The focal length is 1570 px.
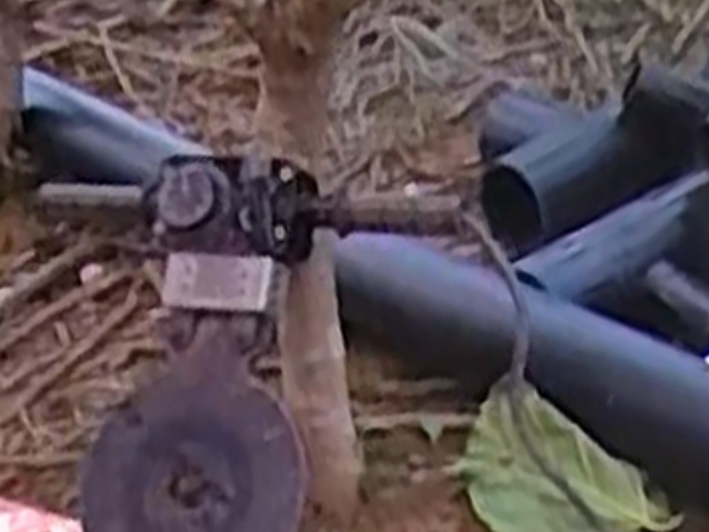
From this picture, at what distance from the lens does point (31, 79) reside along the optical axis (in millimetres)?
1764

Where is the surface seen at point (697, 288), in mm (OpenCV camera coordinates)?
(296, 19, 1348)

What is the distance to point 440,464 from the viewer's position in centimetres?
120.6

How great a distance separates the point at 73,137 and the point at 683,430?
94.1 centimetres

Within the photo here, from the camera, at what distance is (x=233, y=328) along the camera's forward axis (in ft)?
3.650

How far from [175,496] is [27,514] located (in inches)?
7.50

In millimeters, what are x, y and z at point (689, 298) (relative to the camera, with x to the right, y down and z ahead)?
(292, 28, 1359)

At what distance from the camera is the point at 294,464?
1.062 metres

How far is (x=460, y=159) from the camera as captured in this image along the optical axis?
1.788m

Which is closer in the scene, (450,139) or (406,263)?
(406,263)

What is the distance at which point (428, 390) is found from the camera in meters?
1.336

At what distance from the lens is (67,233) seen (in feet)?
5.558

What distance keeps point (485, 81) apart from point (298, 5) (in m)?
0.889

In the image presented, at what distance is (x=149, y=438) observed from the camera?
1.118 m

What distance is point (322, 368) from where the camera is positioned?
3.940ft

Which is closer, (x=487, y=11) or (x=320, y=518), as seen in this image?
(x=320, y=518)

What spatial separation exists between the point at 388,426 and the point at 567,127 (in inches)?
17.66

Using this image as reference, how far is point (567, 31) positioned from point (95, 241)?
69.5 centimetres

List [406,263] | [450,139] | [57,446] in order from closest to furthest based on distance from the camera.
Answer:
[406,263], [57,446], [450,139]

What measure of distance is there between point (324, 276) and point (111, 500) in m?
0.220

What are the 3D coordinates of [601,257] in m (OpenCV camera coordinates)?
(0.214, -0.007, 1.358)

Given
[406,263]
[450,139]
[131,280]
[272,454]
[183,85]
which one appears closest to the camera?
[272,454]
